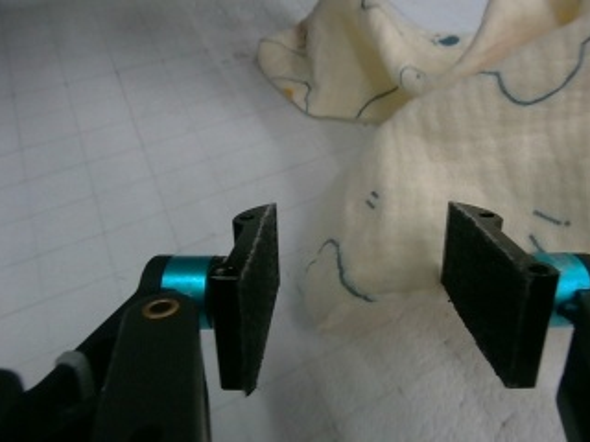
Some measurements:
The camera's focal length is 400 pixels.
Which has the larger depth value, pixel (x=45, y=319) or pixel (x=166, y=286)? Tell me briefly.
Out of pixel (x=45, y=319) and pixel (x=166, y=286), the one further from the camera is pixel (x=45, y=319).

From where this photo was taken, how far away is pixel (x=321, y=157)? A rough figure will do. Tell me briefly.
The depth of pixel (x=321, y=157) is 7 inches.

Need depth of pixel (x=535, y=321) from the camera. A rough figure will do. Tell me briefly.
Pixel (x=535, y=321) sits 3 inches from the camera.

Tell me how far into the scene pixel (x=251, y=155) sits, measured from the camera. A rough figure will do. Tell me briefly.
Pixel (x=251, y=155) has a depth from the camera of 7 inches.

How far is pixel (x=587, y=345) located from pixel (x=251, y=155)? A rough figure will do. Tell me briefly.
Pixel (x=251, y=155) lies at a distance from pixel (x=587, y=345) of about 6 inches.

Can you measure pixel (x=45, y=319) to pixel (x=166, y=286)? A rough figure will do. Tell me briefly.
In the real scene, pixel (x=45, y=319) and pixel (x=166, y=286) are separated by 3 inches, point to point.

Estimate the distance that separates pixel (x=321, y=157) and pixel (x=535, y=321). A rough figure will do. Tell me briefly.
Pixel (x=321, y=157) and pixel (x=535, y=321) are 5 inches apart.

